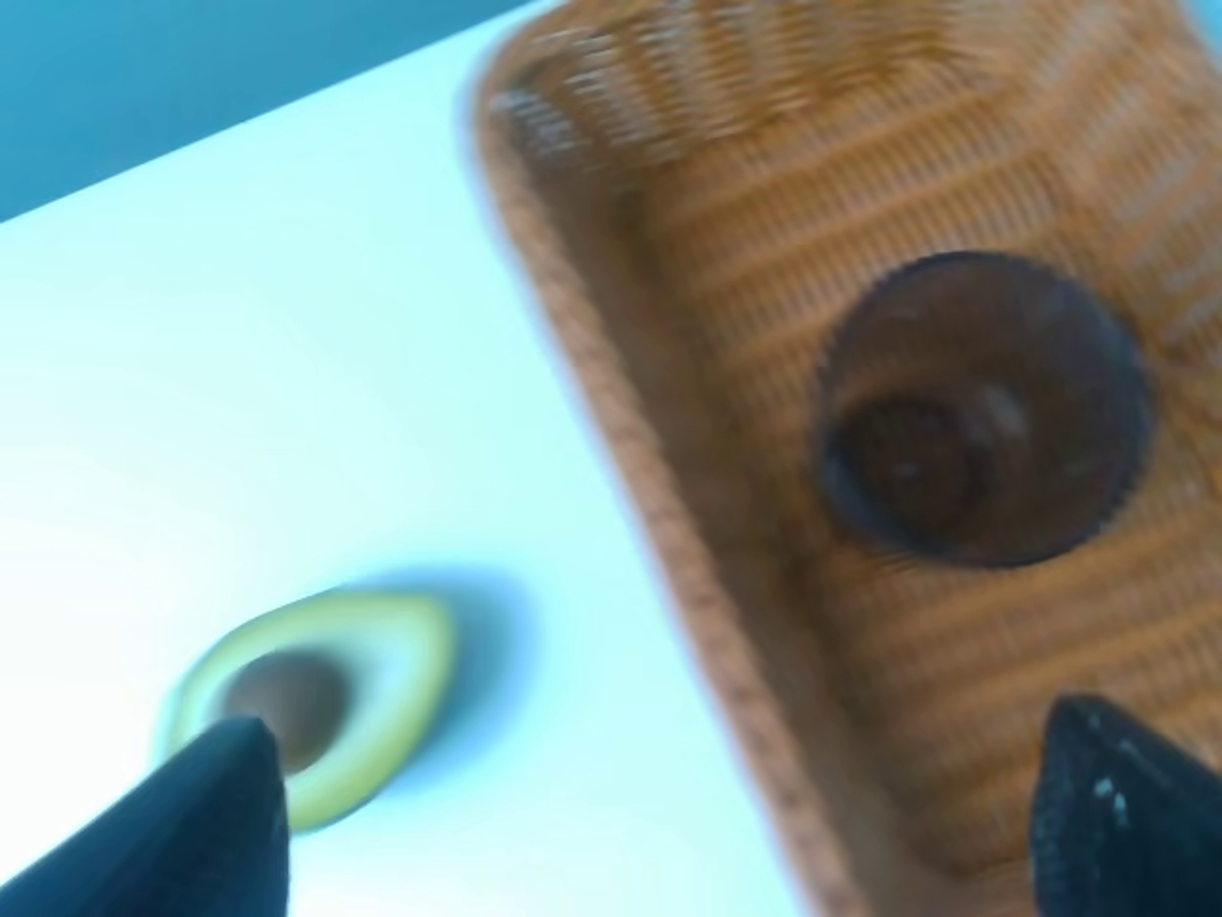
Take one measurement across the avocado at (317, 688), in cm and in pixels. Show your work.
Physical size ≈ 6.5 cm
Edge pixels: (228, 636), (416, 745)
Size in pixels = sqrt((416 - 228)^2 + (745 - 636)^2) = 217 px
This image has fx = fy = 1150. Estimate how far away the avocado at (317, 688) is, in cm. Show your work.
Distance from the camera = focal length * physical size / size in pixels = 1150 * 6.5 / 217 = 34.4 cm
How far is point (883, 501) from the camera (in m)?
0.35
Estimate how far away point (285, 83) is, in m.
0.41
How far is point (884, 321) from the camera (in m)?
0.28
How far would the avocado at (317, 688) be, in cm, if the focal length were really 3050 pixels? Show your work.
Distance from the camera = focal length * physical size / size in pixels = 3050 * 6.5 / 217 = 91.4 cm
